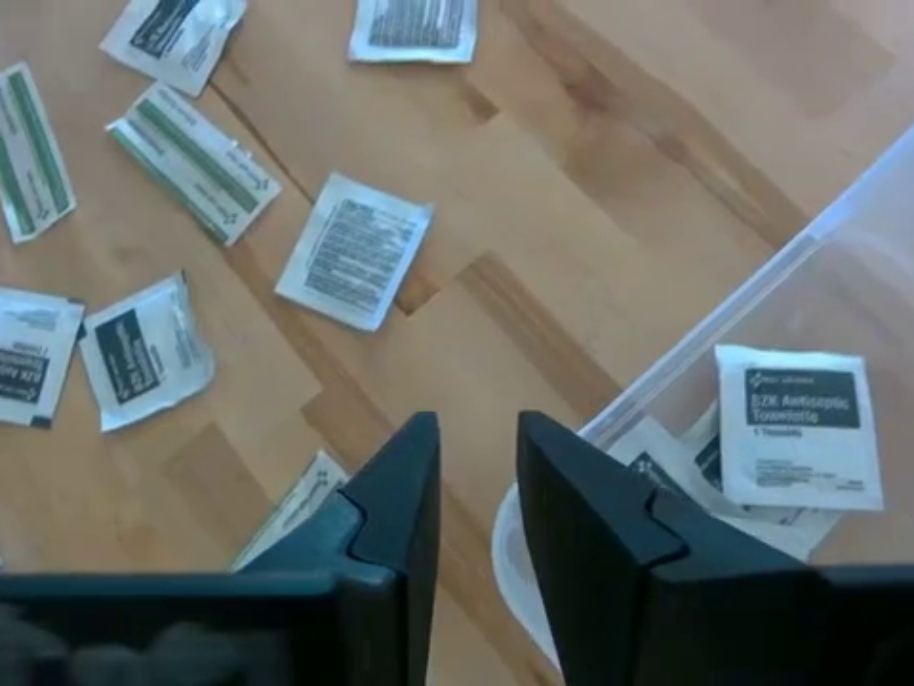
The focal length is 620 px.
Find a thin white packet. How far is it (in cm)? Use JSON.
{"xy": [151, 363], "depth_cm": 25.8}
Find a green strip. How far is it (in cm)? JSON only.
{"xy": [145, 107], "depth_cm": 28.6}
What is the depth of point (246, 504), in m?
0.242
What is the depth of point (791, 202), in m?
0.240
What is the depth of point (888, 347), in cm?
22.4
